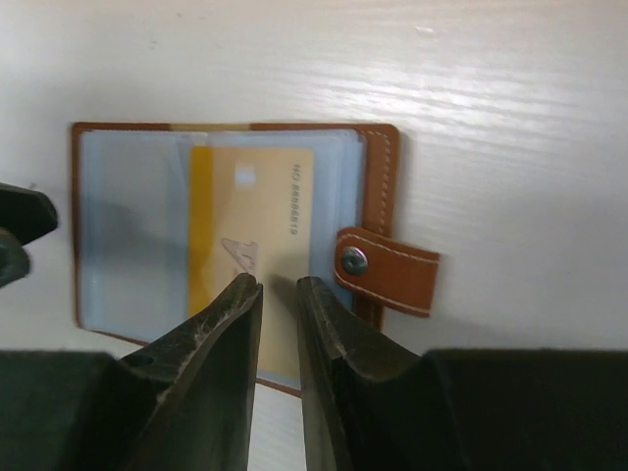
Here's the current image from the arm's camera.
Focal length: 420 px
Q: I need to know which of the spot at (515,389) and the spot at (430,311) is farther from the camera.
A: the spot at (430,311)
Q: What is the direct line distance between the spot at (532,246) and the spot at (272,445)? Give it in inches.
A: about 5.1 inches
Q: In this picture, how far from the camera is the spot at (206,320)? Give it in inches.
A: about 3.8 inches
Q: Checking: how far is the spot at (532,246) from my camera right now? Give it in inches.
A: about 5.3 inches
